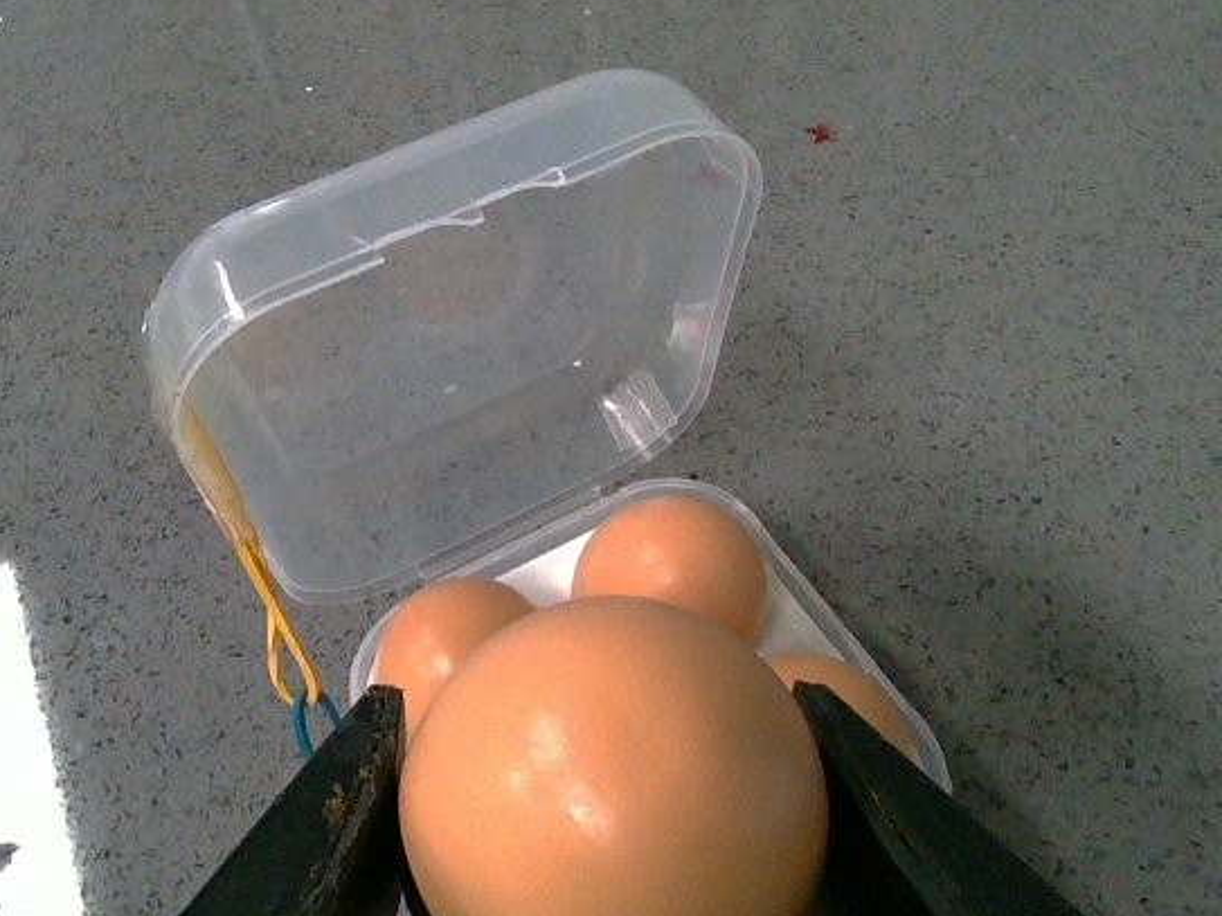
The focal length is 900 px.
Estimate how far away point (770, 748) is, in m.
0.079
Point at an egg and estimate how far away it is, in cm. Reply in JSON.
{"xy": [615, 795], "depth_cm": 7.6}
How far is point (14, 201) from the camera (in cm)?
37.7
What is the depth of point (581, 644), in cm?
8.5
